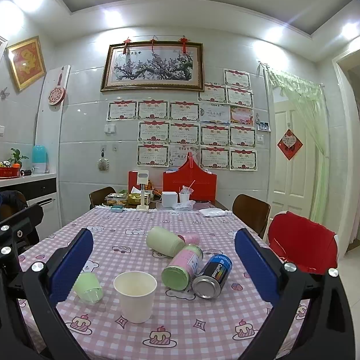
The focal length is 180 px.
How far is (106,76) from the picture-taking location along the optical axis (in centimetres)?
140.5

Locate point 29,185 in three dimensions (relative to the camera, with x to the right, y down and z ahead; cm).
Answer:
(-120.3, 4.3, 104.7)

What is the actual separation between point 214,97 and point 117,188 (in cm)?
121.0

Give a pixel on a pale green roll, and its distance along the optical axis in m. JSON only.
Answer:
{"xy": [164, 240], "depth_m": 0.504}

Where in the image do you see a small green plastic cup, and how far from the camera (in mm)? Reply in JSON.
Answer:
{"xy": [88, 286], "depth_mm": 261}

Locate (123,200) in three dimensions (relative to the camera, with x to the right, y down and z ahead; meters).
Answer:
(-0.370, 0.138, 1.113)

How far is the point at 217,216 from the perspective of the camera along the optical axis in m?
0.96

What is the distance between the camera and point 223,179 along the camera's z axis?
5.144 ft

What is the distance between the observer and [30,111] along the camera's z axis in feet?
4.08

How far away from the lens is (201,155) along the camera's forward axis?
60.56 inches

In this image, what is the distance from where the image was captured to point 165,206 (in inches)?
44.82

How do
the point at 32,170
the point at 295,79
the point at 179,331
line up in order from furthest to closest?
1. the point at 295,79
2. the point at 32,170
3. the point at 179,331

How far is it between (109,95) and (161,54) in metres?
0.67

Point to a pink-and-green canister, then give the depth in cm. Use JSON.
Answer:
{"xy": [182, 267], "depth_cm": 35.2}

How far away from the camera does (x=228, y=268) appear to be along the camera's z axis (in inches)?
14.67

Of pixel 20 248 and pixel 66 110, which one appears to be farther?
pixel 66 110

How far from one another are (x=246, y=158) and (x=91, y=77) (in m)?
1.71

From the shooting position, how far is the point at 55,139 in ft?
4.65

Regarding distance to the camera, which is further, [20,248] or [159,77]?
[159,77]

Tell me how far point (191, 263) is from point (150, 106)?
55.64 inches

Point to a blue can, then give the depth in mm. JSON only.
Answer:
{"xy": [211, 276], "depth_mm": 318}
